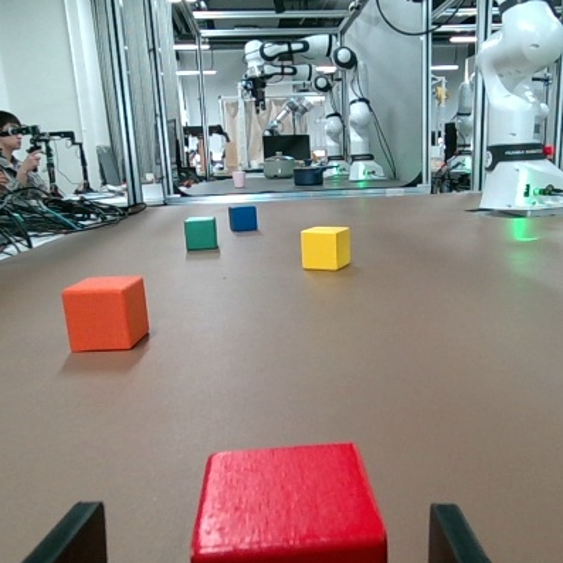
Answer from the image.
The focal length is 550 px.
Question: To place a cup beside the red block at (290, 541) on the side away from the orange cube at (105, 312), should it go right or left of the red block at (290, 541) in the image?
Answer: Right.

Question: If the gripper visits the orange cube at (105, 312) and then comes home, is the outward part of the trip rightward as seen from the wrist camera?
Answer: No.

